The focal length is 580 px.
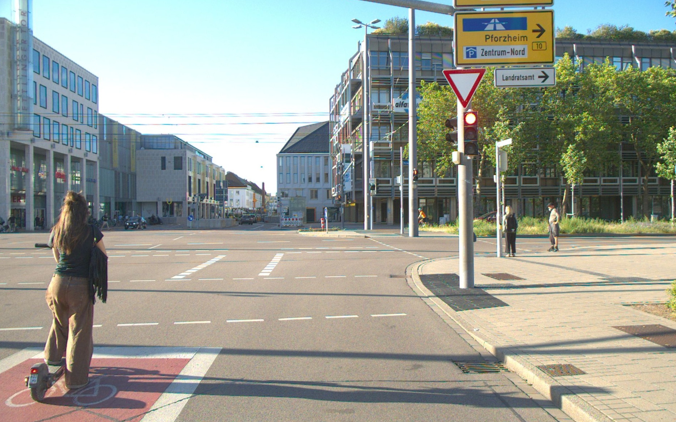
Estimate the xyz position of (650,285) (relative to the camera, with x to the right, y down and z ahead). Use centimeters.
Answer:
(576, 131, 1070)

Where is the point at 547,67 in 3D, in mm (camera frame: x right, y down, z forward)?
(3972, -2590, 10985)

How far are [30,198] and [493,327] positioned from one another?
68630 millimetres

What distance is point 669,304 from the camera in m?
8.56

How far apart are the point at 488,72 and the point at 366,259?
775 cm

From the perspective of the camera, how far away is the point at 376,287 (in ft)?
37.6

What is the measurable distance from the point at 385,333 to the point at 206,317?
8.78ft

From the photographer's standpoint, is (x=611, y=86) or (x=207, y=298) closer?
(x=207, y=298)

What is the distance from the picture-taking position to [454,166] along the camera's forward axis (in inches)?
2671

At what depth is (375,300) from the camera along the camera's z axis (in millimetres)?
9754

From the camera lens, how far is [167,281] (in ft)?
40.1

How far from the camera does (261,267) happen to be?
15.2 metres

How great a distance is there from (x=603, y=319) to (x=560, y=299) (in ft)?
5.40

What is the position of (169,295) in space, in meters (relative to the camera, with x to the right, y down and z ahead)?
(-2.94, 1.42, 10.24)

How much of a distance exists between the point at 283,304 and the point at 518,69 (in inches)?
241

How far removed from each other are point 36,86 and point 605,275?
69.5 meters

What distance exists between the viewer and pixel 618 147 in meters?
70.0

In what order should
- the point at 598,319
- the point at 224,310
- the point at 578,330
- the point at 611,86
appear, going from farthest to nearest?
the point at 611,86 → the point at 224,310 → the point at 598,319 → the point at 578,330

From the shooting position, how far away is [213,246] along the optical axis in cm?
2419

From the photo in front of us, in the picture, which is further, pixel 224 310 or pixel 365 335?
pixel 224 310

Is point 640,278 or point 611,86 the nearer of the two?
point 640,278

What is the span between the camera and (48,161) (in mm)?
70675

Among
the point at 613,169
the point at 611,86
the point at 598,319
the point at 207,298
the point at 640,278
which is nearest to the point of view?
the point at 598,319
